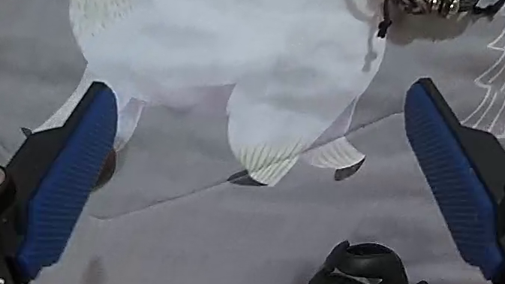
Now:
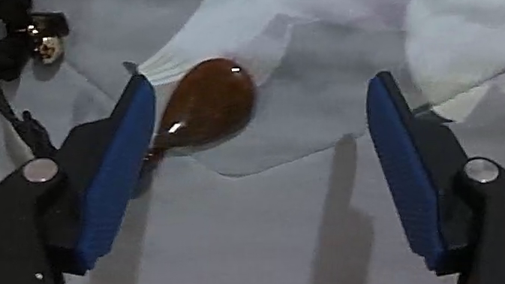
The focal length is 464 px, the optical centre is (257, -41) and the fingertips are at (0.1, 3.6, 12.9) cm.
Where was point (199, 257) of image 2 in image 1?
[79, 280]
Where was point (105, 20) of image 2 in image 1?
[8, 95]
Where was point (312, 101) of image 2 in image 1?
[157, 165]
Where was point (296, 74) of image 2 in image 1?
[144, 144]
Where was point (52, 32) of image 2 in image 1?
out of view
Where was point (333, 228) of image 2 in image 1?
[178, 264]
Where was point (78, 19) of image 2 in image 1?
out of view
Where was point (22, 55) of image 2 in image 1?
out of view
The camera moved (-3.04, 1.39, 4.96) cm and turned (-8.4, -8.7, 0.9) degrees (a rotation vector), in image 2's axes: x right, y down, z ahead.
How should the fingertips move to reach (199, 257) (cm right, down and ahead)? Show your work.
In image 1: (79, 280)
Lens distortion: too large to triangulate
Depth by eye ≈ 13.3 cm
Right of the camera ≈ -2.0 cm
Down from the camera ≈ 10.1 cm
Offset = (right, down, depth) − fingertips = (-2.0, 10.1, 13.3) − (0.1, 3.6, 12.9) = (-2.1, 6.5, 0.4) cm
Between the fingers? no
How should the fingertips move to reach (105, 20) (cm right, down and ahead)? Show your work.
In image 1: (8, 95)
Lens distortion: too large to triangulate
Depth by eye ≈ 16.4 cm
Right of the camera ≈ -5.6 cm
Down from the camera ≈ 2.3 cm
Offset = (right, down, depth) − fingertips = (-5.6, 2.3, 16.4) − (0.1, 3.6, 12.9) = (-5.7, -1.3, 3.5) cm
Between the fingers? no
